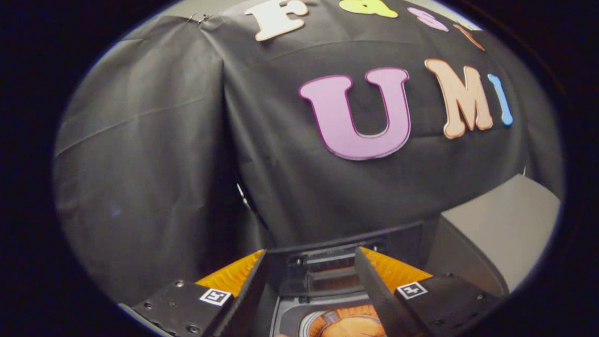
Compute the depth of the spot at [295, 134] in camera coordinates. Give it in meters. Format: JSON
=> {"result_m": 0.512}
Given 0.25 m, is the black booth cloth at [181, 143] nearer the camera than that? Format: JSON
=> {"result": false}
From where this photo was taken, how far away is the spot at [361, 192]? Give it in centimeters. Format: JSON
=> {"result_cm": 52.4}
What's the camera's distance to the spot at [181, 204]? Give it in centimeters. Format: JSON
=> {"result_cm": 31.5}
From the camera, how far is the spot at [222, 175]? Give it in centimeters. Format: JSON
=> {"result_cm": 42.3}
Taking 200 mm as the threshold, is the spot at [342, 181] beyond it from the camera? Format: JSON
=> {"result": true}
